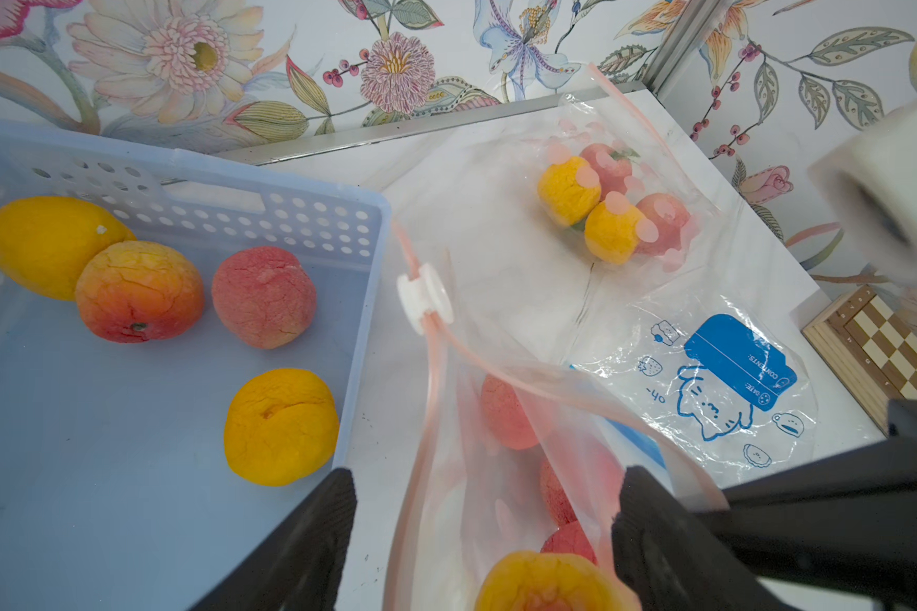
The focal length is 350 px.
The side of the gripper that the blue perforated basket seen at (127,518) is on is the left.
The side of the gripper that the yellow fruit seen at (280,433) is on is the left.
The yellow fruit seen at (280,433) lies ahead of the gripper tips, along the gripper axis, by 8.2 cm.
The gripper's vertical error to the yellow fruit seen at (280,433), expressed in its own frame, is 7.1 cm down.
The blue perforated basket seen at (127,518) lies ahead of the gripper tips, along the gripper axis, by 6.8 cm.
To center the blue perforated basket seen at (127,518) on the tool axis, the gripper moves 21.8 cm left and 12.2 cm down.
